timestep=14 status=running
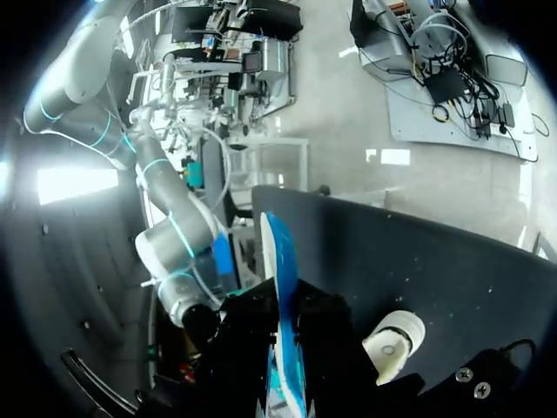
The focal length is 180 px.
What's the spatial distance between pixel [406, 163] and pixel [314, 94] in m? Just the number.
0.94
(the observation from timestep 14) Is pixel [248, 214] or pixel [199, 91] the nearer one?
pixel [248, 214]
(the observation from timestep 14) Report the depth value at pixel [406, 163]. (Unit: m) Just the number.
0.78
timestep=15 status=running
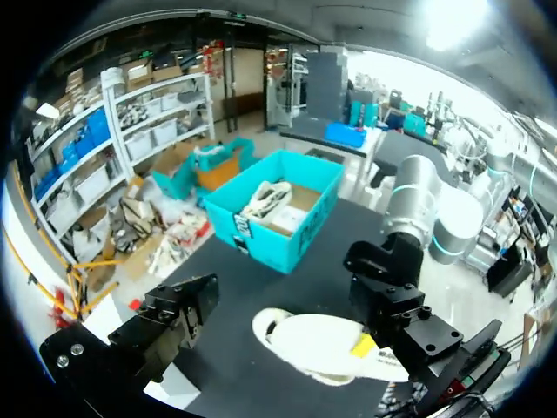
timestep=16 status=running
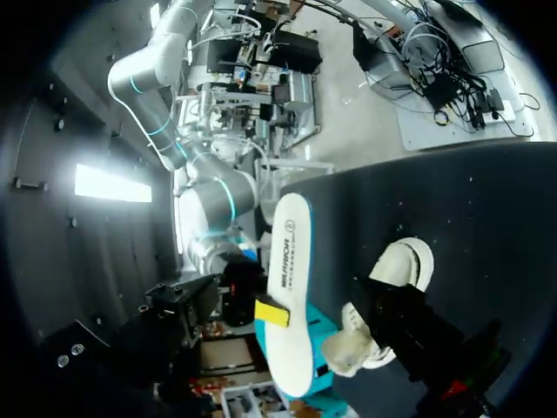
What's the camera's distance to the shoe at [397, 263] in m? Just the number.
0.22
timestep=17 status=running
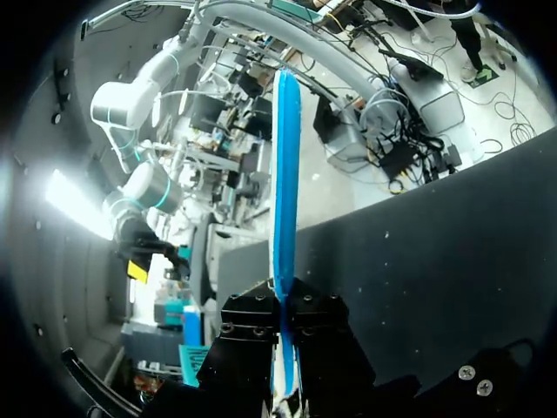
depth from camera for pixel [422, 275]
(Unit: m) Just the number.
0.12
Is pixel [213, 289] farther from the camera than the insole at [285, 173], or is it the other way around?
pixel [213, 289]
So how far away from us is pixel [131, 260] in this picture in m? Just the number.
0.20
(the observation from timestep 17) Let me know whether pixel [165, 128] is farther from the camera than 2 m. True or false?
True
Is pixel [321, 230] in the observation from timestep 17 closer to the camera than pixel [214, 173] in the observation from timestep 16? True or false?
True
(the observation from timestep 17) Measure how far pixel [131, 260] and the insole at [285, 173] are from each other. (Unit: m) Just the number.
0.27
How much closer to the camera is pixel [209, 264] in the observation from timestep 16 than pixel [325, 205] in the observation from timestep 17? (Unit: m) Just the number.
1.06
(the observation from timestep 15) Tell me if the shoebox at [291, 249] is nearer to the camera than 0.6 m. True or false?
True
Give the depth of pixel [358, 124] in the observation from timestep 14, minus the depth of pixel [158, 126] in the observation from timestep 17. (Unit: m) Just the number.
-2.97
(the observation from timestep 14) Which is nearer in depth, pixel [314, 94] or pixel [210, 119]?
pixel [314, 94]
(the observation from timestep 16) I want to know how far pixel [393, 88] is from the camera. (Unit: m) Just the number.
0.65
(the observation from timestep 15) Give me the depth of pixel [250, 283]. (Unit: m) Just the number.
0.47
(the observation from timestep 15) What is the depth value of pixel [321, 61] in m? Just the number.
1.24
